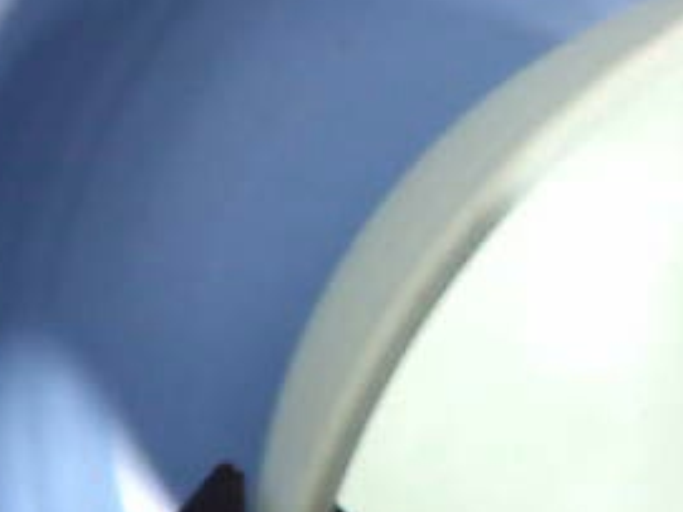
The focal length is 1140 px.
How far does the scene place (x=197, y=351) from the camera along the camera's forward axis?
15.0 centimetres

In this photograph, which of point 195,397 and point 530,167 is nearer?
point 530,167

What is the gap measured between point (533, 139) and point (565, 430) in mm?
85

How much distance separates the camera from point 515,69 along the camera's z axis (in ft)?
0.520

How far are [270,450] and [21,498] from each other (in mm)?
44

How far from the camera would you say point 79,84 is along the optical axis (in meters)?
0.132

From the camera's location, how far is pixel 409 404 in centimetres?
15.1

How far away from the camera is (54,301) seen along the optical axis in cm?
13.7

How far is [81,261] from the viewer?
0.455 ft

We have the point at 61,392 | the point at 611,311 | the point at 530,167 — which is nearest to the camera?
the point at 530,167

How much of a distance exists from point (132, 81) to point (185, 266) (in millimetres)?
25

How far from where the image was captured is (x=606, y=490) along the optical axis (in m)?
0.168

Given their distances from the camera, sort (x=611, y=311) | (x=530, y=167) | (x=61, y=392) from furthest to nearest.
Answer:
1. (x=611, y=311)
2. (x=61, y=392)
3. (x=530, y=167)

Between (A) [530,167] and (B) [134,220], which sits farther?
(B) [134,220]

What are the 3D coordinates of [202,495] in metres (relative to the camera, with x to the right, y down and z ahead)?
(-0.014, 0.024, 0.114)

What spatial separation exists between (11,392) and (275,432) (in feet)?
0.133

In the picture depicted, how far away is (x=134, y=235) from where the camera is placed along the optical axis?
142 mm

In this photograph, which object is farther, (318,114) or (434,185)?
(318,114)

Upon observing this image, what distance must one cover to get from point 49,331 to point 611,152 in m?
0.076

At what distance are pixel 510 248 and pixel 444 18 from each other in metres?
0.032

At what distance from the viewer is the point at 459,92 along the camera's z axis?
156 mm

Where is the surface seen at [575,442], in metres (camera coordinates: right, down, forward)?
(0.033, 0.026, 0.165)

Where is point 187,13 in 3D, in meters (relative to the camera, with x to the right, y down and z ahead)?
(-0.019, -0.030, 0.139)
